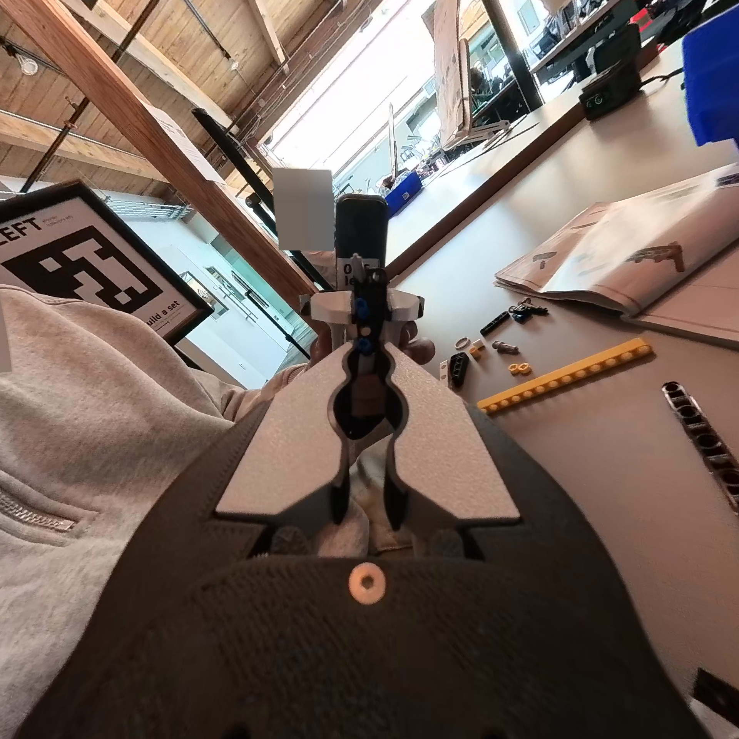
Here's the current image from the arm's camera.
Query: What's the distance from my viewpoint to point (488, 144)?
Result: 1.118 meters
Query: What's the distance from my viewpoint to point (96, 556)?
Result: 0.146 meters
Query: What's the distance from my viewpoint to point (69, 44)?
Result: 1.372 meters
Query: What's the distance from my viewpoint to point (395, 397)?
Result: 0.101 meters
Query: What's the distance from my viewpoint to point (4, 566)?
Result: 0.123 meters
Query: What's the distance from my viewpoint to point (424, 30)?
Result: 4.750 meters
